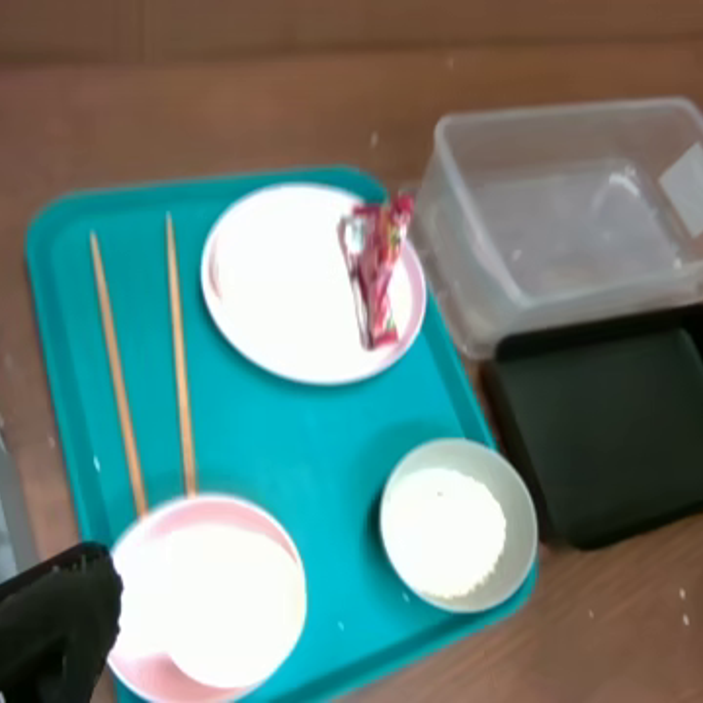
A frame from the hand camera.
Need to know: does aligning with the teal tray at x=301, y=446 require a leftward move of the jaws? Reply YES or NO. YES
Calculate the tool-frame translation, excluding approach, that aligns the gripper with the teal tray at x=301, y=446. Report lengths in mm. Go 93 millimeters left and 204 millimeters down.
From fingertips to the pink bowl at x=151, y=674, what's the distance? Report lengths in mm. Distance is 339 millimeters.
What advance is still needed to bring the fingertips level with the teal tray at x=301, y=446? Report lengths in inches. About 13.1 inches, forward only.
